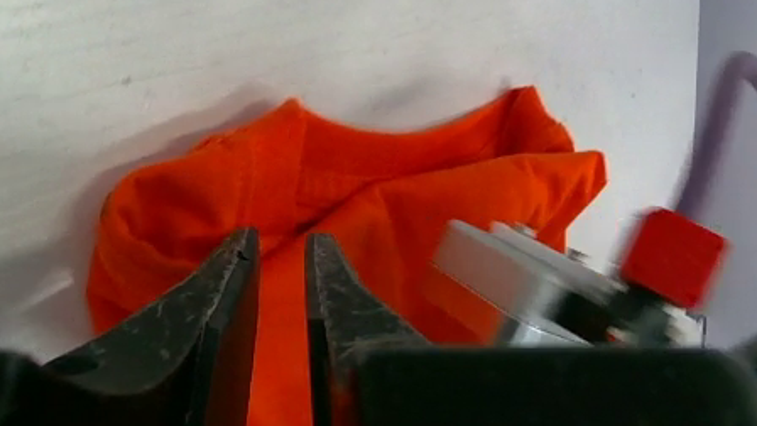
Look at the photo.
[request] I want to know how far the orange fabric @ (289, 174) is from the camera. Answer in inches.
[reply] 7.5 inches.
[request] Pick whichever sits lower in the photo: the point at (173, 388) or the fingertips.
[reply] The point at (173, 388).
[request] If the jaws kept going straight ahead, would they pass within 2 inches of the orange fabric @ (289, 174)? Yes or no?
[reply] Yes.
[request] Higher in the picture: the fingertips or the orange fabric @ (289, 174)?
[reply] The orange fabric @ (289, 174).
